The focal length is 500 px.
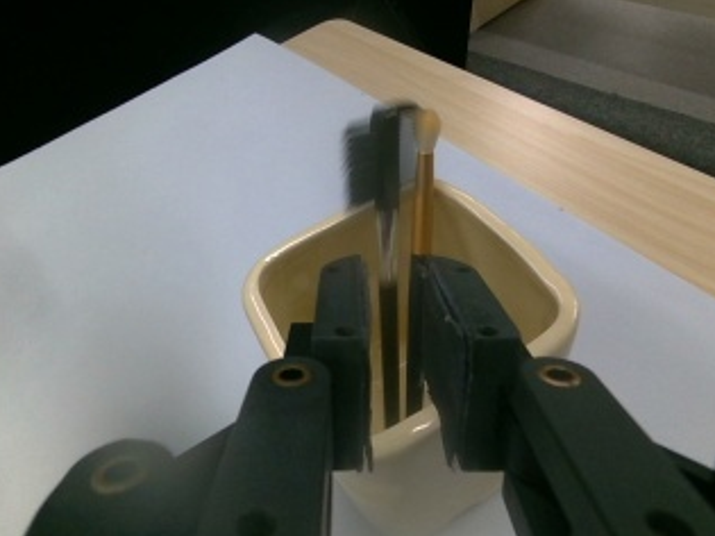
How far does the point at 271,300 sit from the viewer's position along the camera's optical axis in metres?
0.163

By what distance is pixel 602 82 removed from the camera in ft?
4.585

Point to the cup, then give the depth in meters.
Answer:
[505,278], 0.159 meters

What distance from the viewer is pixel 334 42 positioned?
53.0 cm

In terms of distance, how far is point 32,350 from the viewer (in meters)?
0.303

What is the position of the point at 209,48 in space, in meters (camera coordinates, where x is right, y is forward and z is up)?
(-0.241, 0.796, 0.357)

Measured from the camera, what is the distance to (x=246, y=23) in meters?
0.817

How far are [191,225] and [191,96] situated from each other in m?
0.182

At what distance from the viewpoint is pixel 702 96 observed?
1.285 m

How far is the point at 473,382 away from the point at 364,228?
0.345ft

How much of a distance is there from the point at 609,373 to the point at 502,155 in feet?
0.626

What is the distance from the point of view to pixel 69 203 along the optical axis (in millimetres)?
395

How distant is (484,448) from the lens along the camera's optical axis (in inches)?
3.10

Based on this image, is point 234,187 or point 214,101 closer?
point 234,187

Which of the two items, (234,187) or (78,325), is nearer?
(78,325)

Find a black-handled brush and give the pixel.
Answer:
(389,201)

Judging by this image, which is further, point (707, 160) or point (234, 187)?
point (707, 160)

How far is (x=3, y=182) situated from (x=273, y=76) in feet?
0.857

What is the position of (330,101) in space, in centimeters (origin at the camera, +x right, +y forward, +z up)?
(-2.3, 41.7, 14.1)
